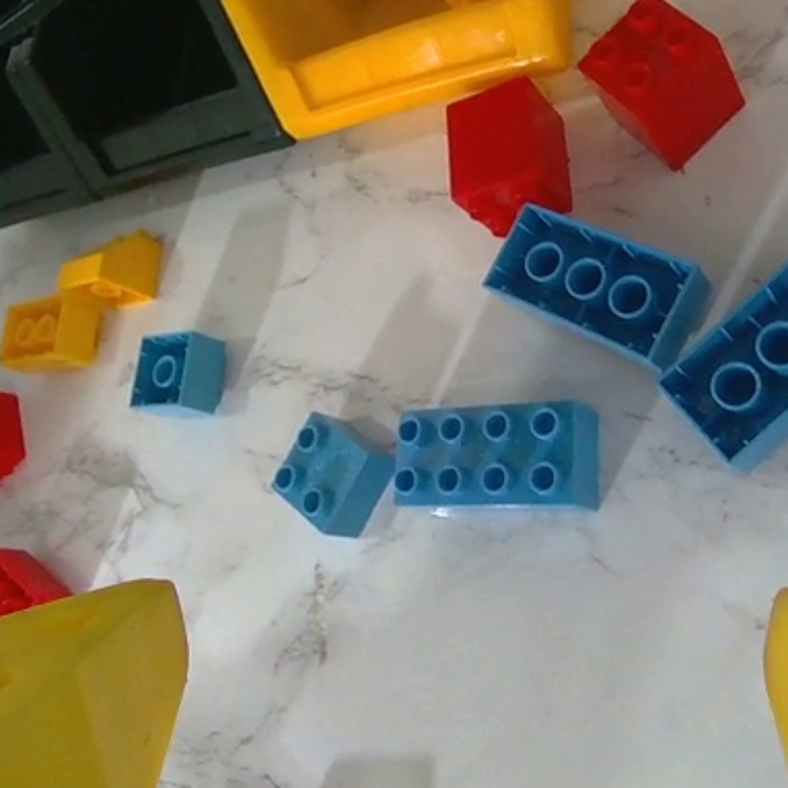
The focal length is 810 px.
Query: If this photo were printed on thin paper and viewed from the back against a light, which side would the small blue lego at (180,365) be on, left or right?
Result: right
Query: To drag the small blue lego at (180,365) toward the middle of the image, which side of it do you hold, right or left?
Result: right
